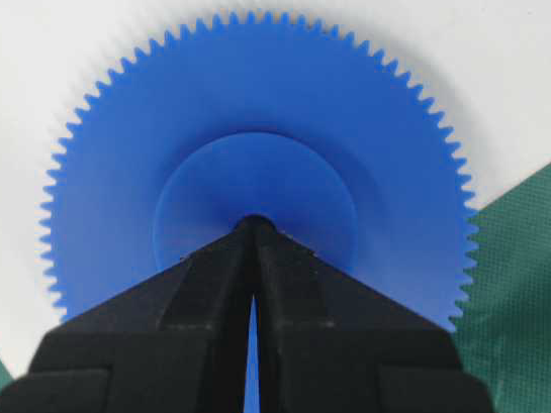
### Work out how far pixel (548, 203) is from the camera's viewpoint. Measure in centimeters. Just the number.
20.2

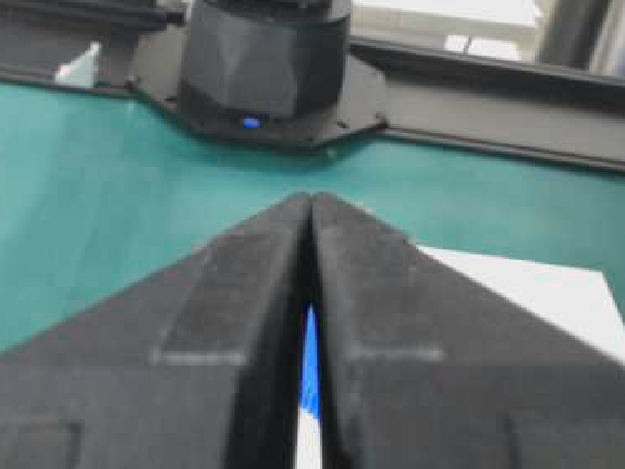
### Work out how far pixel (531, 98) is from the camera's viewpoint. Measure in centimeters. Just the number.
81.3

